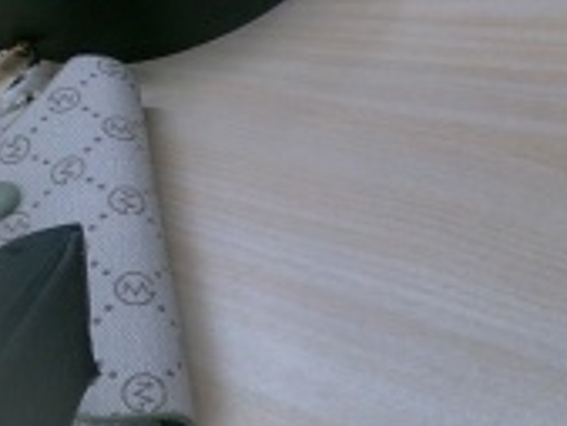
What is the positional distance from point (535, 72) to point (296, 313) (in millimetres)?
86

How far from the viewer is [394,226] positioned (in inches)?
6.80

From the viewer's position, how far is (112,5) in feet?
0.684

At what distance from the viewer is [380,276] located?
0.167 m

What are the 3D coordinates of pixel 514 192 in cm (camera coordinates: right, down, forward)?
(5.3, -0.5, 16.9)

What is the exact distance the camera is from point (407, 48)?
20.1 cm

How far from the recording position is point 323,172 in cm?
18.6

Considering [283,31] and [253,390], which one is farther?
[283,31]

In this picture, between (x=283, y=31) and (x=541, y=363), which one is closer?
(x=541, y=363)

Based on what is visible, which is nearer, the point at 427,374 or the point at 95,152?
the point at 427,374

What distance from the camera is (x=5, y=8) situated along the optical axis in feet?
0.732

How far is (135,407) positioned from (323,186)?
74 mm

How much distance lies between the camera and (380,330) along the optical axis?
0.160m

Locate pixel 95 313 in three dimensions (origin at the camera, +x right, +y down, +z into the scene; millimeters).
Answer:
(-39, 21, 151)

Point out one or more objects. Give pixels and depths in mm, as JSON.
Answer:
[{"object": "pouch", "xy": [75, 159], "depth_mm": 178}]

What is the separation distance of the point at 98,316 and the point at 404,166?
8.2 cm

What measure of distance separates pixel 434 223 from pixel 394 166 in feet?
0.064

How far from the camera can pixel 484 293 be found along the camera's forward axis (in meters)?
0.158
